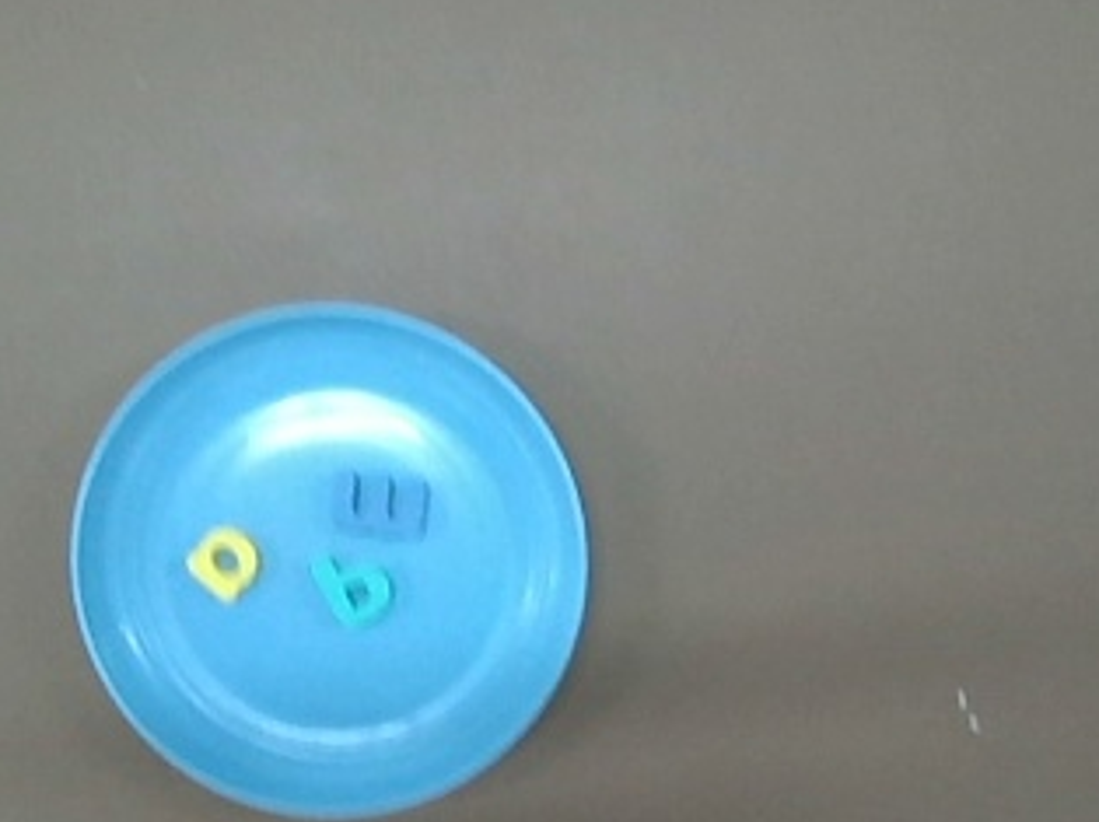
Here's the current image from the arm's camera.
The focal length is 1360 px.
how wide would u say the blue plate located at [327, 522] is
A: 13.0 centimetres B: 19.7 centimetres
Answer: B
